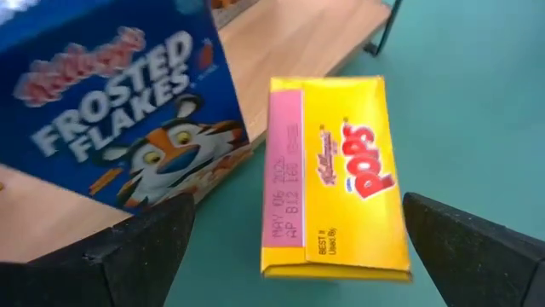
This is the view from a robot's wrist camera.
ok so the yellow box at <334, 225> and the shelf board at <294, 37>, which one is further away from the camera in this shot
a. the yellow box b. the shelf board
b
